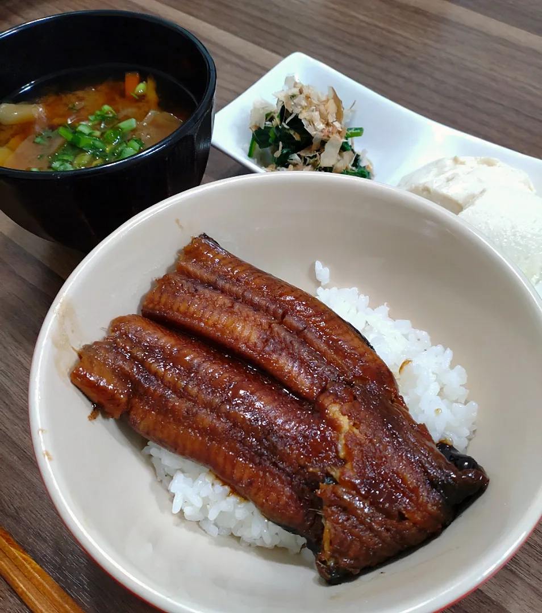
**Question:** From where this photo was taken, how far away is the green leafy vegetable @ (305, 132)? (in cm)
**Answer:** I'd estimate 34.0 centimeters.

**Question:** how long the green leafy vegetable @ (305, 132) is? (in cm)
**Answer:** About 5.9 centimeters, I think.

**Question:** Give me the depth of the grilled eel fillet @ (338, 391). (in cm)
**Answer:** The camera is 21.4 centimeters from the grilled eel fillet @ (338, 391).

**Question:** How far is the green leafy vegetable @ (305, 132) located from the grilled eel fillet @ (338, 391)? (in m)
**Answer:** My estimate is 0.164 meters.

